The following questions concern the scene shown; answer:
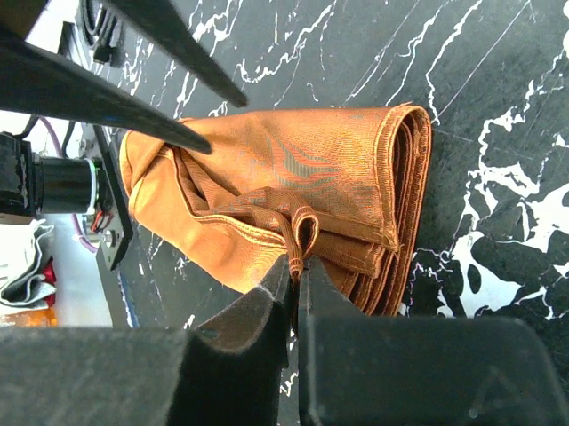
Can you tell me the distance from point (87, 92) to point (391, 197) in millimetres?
103

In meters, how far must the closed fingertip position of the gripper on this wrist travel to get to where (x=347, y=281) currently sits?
0.023

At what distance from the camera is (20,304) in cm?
62.0

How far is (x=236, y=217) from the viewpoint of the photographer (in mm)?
176

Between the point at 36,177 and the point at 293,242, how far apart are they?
373mm

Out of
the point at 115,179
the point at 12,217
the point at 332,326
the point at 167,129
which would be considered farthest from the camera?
the point at 115,179

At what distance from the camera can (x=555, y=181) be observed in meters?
0.111

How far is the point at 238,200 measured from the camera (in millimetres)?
189

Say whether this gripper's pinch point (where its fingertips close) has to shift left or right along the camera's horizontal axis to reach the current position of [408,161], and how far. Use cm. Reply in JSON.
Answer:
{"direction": "right", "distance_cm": 4.1}

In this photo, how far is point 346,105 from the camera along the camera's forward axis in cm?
17.8

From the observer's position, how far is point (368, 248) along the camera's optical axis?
149 mm

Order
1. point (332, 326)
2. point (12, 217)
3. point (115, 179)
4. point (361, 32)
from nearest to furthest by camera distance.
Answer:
point (332, 326)
point (361, 32)
point (12, 217)
point (115, 179)

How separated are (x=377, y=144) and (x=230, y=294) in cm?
15.8

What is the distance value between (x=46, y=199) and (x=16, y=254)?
1.213 feet

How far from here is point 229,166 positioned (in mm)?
214

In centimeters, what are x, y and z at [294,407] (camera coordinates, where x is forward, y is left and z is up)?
(20.5, -0.6, -10.5)

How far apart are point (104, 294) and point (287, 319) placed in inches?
16.33

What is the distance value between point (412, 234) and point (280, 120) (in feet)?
0.266

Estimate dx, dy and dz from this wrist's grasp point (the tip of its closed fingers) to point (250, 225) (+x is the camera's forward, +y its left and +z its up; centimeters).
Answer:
(1.2, 1.9, 1.4)

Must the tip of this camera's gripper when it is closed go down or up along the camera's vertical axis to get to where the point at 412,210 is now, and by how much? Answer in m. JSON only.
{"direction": "up", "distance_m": 0.020}

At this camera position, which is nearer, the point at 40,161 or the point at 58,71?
the point at 58,71

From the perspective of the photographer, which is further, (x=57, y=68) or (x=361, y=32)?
(x=361, y=32)

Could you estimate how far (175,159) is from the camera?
23.7cm

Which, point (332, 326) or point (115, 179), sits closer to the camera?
point (332, 326)

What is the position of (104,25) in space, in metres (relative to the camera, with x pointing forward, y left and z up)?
(0.446, 0.199, 0.209)

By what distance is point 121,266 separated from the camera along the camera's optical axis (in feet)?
1.403

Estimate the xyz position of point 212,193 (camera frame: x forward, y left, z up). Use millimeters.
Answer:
(213, 39, 10)
